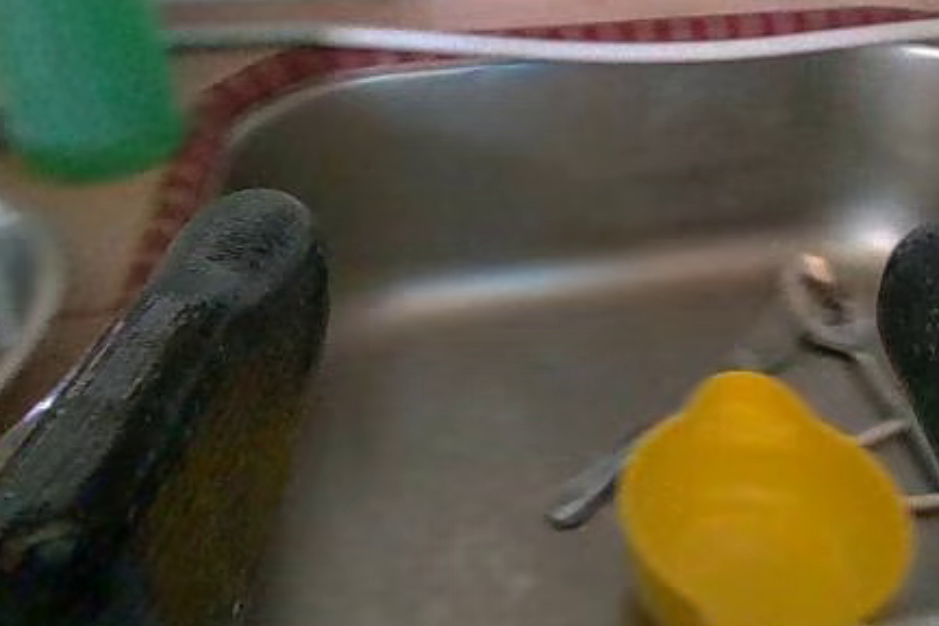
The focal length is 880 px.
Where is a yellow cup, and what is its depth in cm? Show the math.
Location: (761, 537)
Edges: (622, 530), (894, 481)
Size in the image = sqrt((894 - 622)^2 + (530 - 481)^2) = 276 px
Actual size: about 10.7 cm
Distance from the camera = focal length * actual size / size in the image = 880 * 10.7 / 276 = 34.1 cm
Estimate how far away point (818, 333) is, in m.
0.464
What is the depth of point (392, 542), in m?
0.367
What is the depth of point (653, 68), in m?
0.444
